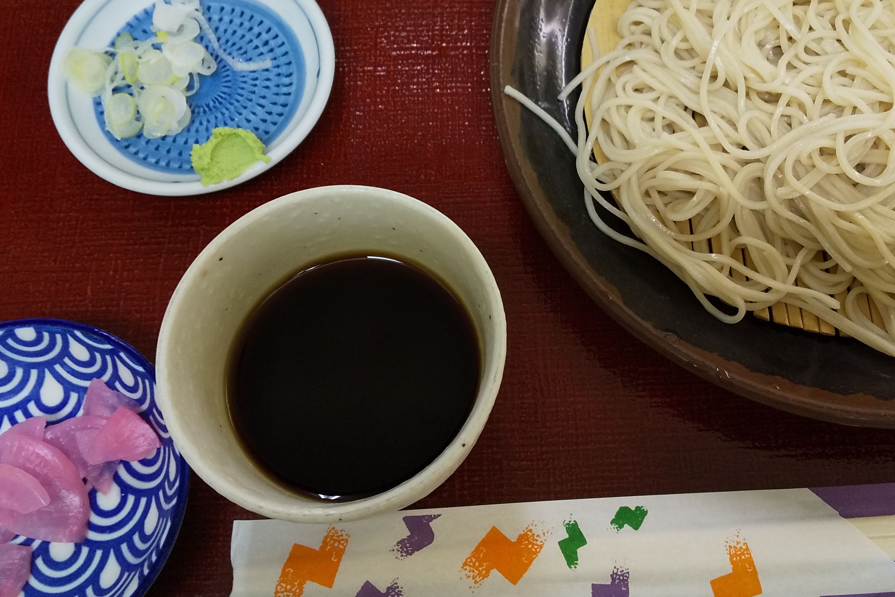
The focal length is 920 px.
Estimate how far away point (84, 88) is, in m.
0.271
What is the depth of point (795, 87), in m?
0.261
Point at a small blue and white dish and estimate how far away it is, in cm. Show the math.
Location: (220, 96)
Edge pixels: (54, 124), (325, 19)
Apparent size = √((325 - 54)² + (124 - 19)²) = 291 px
True size ≈ 8.9 cm
Depth = focal length × true size / apparent size = 920 × 8.9 / 291 = 28.1 cm
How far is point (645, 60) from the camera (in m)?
0.268
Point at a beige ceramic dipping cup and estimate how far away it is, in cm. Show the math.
Location: (263, 273)
Edge pixels: (174, 439), (451, 220)
Apparent size = √((451 - 174)² + (439 - 220)²) = 353 px
True size ≈ 7.7 cm
Depth = focal length × true size / apparent size = 920 × 7.7 / 353 = 20.1 cm
